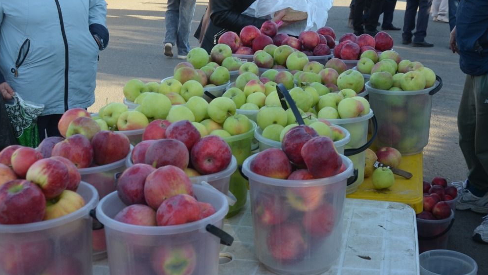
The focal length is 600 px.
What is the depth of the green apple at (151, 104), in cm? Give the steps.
Edge pixels: (137, 106), (171, 106)
Actual size ≈ 12.8 cm
Apparent size = 171 - 137 = 34 px
Depth = focal length * actual size / apparent size = 600 * 12.8 / 34 = 225.9 cm
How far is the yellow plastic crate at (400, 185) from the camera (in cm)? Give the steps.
Edge pixels: (347, 196), (422, 196)
Actual size ≈ 32.2 cm
Apparent size = 422 - 347 = 75 px
Depth = focal length * actual size / apparent size = 600 * 32.2 / 75 = 257.6 cm
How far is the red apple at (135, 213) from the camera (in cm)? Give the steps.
Edge pixels: (114, 217), (156, 222)
Actual size ≈ 9.8 cm
Apparent size = sqrt((156 - 114)^2 + (222 - 217)^2) = 42 px
Depth = focal length * actual size / apparent size = 600 * 9.8 / 42 = 140.0 cm
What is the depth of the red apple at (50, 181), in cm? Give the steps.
Edge pixels: (35, 162), (64, 190)
Actual size ≈ 9.8 cm
Apparent size = sqrt((64 - 35)^2 + (190 - 162)^2) = 40 px
Depth = focal length * actual size / apparent size = 600 * 9.8 / 40 = 147.0 cm
